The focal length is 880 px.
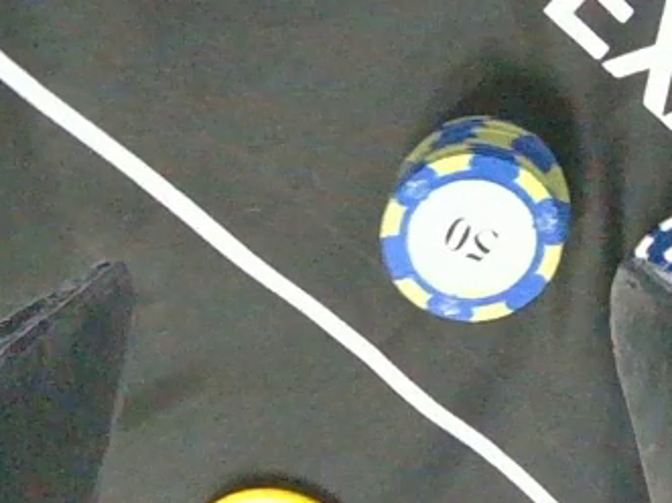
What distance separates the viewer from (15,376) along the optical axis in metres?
0.106

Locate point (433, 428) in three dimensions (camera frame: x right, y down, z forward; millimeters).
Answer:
(26, 47, 238)

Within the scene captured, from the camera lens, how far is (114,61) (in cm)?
20.9

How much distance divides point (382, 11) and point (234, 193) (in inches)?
2.30

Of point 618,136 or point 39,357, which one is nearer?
point 39,357

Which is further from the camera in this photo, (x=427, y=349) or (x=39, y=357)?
(x=427, y=349)

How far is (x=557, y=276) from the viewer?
8.53 inches

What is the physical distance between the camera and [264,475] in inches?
9.85

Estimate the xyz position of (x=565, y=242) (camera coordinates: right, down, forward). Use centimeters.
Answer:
(5.6, -0.2, 21.3)

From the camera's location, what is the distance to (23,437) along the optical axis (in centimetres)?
10.8

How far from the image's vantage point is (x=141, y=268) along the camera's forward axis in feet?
0.755

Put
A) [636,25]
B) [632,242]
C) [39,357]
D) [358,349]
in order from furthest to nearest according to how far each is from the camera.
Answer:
[358,349], [632,242], [636,25], [39,357]

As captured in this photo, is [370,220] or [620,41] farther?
[370,220]

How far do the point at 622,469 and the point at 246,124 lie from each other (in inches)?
5.30

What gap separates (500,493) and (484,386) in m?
0.034

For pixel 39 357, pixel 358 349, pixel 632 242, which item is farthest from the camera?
pixel 358 349

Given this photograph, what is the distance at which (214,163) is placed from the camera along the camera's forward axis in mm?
216

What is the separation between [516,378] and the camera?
22.9 cm

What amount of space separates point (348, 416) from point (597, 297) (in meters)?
0.073

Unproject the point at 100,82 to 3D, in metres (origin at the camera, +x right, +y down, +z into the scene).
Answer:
(-0.057, -0.041, 0.212)

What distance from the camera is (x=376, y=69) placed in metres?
0.202

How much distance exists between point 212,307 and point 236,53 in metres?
0.067
